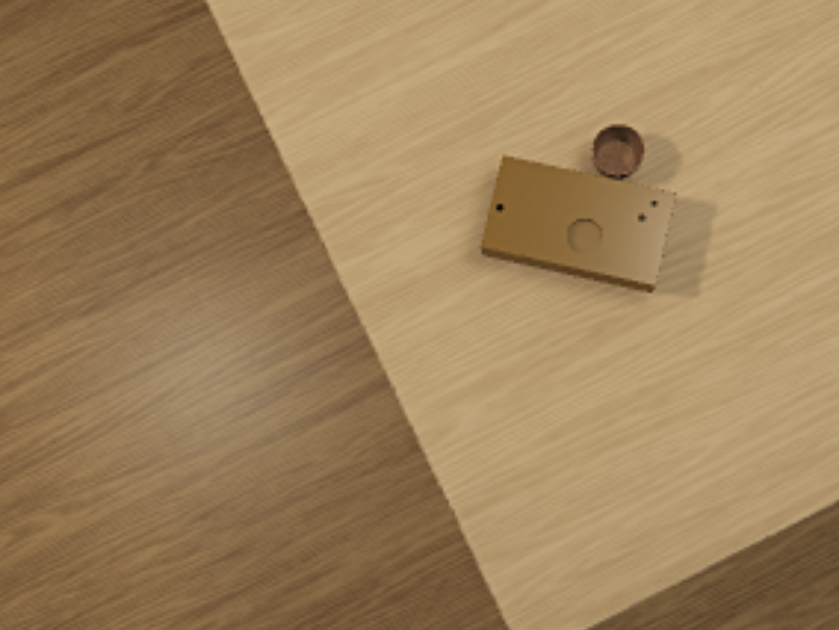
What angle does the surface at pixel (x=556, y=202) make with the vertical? ~90°
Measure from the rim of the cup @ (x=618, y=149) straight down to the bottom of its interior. ~1.2in
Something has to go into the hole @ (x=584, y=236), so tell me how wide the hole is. ~1.2in
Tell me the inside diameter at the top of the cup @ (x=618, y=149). ~1.7in
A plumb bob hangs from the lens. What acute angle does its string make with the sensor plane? ~80°
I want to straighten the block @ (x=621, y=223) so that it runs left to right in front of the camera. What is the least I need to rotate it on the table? ~14°
